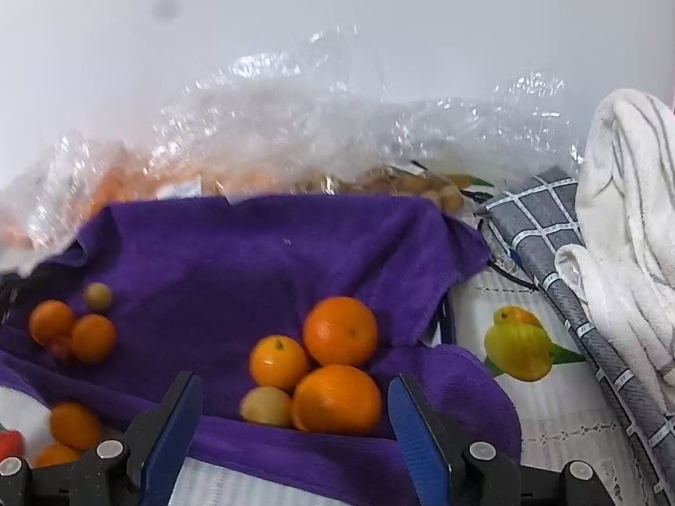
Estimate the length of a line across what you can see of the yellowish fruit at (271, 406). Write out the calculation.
True span ~ 2.6 cm
Edges: (240, 402), (291, 409)
Apparent span = sqrt((291 - 240)**2 + (409 - 402)**2) = 51 px
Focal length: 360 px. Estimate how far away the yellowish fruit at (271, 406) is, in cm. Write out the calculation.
Distance from the camera = focal length * true span / apparent span = 360 * 2.6 / 51 = 18.4 cm
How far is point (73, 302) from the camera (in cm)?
28.3
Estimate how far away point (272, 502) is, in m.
0.155
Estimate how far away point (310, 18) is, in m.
0.290
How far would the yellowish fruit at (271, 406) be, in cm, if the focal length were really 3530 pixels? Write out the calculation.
Distance from the camera = focal length * true span / apparent span = 3530 * 2.6 / 51 = 180.0 cm
